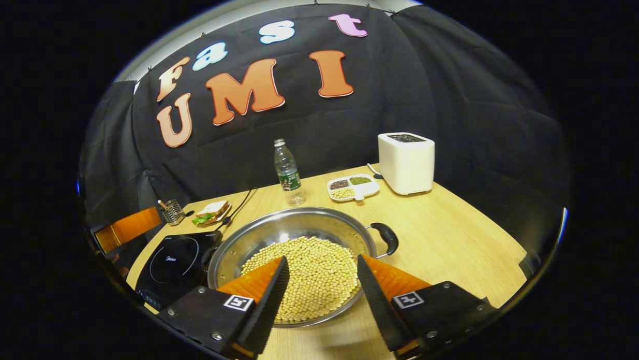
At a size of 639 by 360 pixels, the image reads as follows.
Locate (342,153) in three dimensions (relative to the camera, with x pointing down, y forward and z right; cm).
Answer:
(-13.6, 74.0, 10.5)

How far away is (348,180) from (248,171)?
464 millimetres

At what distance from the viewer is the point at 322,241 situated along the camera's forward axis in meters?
0.291

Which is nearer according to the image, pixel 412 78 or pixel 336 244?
pixel 336 244

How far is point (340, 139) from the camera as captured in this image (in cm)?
71.3

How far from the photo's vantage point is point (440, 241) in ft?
0.735

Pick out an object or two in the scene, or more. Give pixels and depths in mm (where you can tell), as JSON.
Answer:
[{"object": "wire basket", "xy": [172, 212]}, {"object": "white toaster", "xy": [406, 162], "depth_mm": 356}, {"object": "black induction cooktop", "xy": [172, 260]}, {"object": "plate", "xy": [224, 213]}, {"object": "wide steel pot", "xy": [298, 217], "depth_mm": 311}, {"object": "water bottle", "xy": [287, 172]}]

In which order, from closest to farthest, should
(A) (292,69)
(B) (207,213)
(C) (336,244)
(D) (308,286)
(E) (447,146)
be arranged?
(D) (308,286), (C) (336,244), (B) (207,213), (A) (292,69), (E) (447,146)

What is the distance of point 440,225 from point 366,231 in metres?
0.190

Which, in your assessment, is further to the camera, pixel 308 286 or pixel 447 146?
pixel 447 146

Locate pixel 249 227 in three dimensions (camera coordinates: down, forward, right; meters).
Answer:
(0.101, 0.286, -0.135)

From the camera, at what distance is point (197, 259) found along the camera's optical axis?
0.762ft

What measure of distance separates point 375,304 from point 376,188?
0.396m

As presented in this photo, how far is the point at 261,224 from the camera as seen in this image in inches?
11.81

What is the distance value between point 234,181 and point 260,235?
538 mm

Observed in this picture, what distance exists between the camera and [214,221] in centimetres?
44.3

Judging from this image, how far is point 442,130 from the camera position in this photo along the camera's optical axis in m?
0.682

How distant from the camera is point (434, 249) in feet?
0.695
